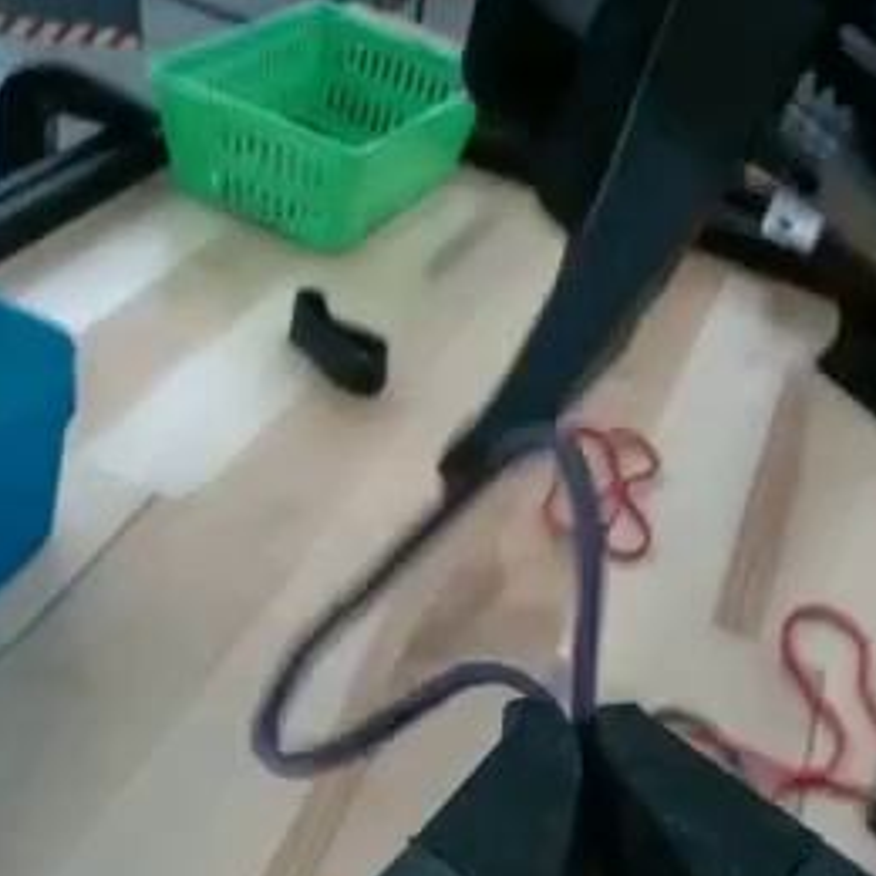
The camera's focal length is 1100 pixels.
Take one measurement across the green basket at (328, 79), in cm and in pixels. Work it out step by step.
Actual size ≈ 14.3 cm
Edges: (165, 54), (446, 177)
Size in pixels = √((446 - 165)² + (177 - 54)²) = 307 px
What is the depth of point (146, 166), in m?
0.51
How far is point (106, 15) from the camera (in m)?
2.85
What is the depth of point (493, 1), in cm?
17.7
